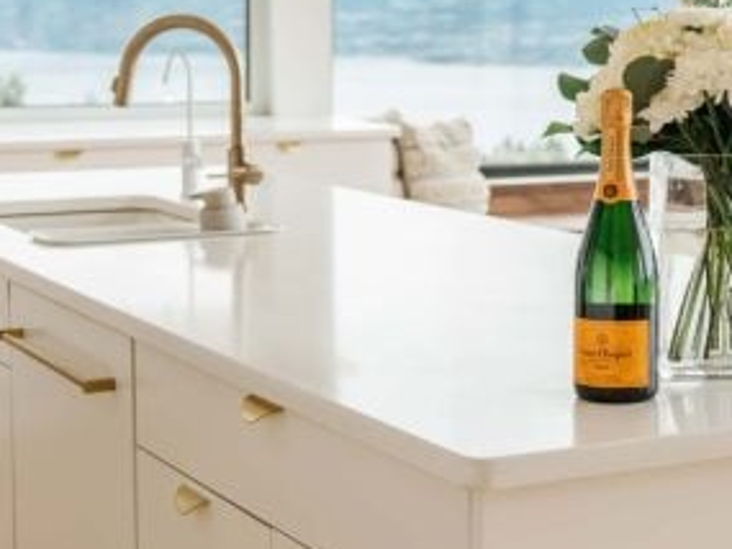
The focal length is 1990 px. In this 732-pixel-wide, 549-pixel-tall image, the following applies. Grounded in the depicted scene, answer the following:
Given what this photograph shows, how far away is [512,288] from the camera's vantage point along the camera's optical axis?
278cm

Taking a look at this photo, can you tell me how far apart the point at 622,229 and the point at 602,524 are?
0.96 ft

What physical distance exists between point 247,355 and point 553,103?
18.9 ft

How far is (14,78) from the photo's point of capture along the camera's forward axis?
22.6 ft

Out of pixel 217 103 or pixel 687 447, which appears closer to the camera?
pixel 687 447

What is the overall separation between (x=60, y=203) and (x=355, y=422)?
6.89ft

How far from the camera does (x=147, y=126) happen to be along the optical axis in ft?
22.1

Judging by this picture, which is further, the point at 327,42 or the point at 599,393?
the point at 327,42

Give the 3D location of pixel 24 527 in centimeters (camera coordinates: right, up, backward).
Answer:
(-53, -39, -304)

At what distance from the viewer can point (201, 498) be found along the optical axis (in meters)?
2.33

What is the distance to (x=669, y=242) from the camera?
6.89ft

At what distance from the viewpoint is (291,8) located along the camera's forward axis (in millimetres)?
7108

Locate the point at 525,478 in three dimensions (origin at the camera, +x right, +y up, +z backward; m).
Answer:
(0.14, -0.18, -1.74)

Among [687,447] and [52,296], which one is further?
[52,296]

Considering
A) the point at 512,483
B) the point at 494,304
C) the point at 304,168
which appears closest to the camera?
the point at 512,483

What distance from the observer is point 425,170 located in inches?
271

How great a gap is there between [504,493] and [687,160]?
49 centimetres

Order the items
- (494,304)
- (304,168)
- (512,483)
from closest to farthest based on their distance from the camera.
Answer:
1. (512,483)
2. (494,304)
3. (304,168)

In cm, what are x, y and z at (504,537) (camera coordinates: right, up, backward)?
(12, -23, -177)

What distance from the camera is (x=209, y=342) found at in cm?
229

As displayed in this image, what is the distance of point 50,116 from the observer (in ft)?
22.6

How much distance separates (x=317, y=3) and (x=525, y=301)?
4.62 meters

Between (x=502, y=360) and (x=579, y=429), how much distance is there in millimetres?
362
